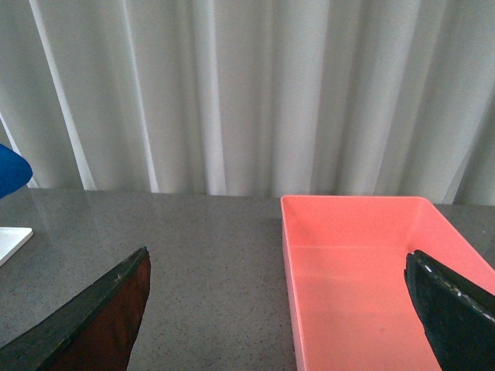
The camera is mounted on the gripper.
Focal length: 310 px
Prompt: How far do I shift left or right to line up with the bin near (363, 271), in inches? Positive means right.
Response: +7.0

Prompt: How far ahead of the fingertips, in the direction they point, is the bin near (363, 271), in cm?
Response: 28.7

